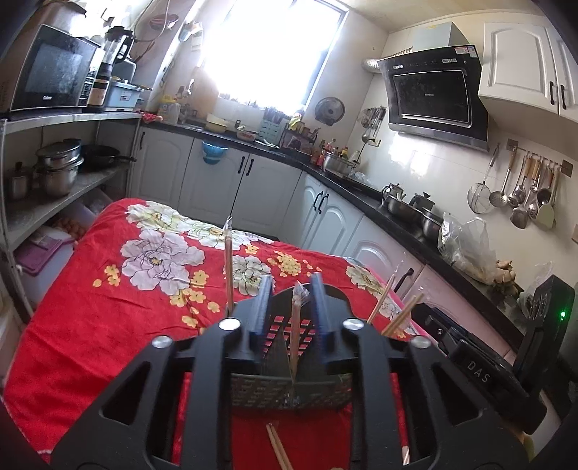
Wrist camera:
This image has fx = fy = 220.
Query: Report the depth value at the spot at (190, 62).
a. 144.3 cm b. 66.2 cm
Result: a. 144.3 cm
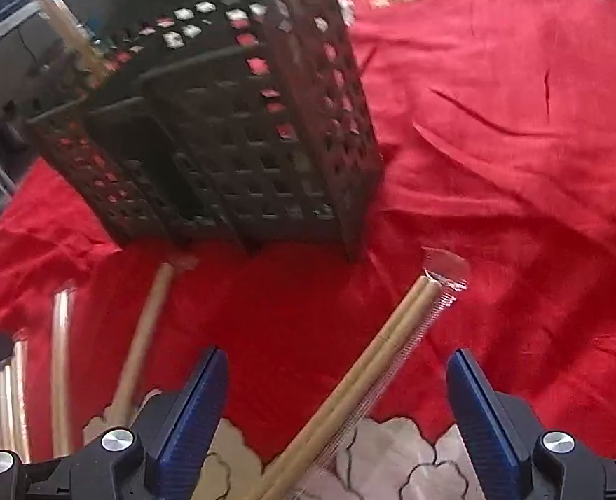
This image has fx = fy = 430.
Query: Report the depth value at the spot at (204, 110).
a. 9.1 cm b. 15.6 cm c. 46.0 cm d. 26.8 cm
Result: b. 15.6 cm
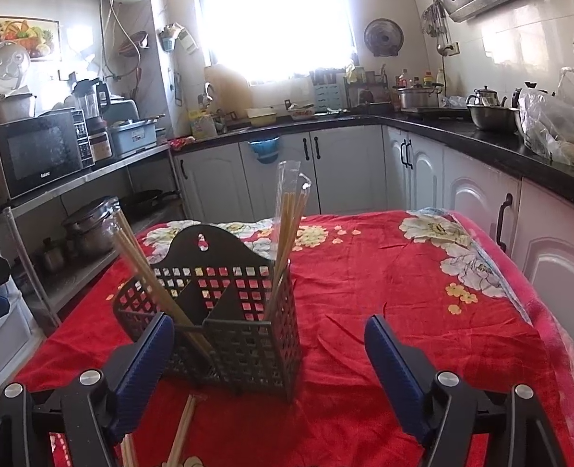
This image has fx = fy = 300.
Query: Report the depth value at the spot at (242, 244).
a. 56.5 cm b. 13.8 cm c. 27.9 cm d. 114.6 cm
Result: c. 27.9 cm
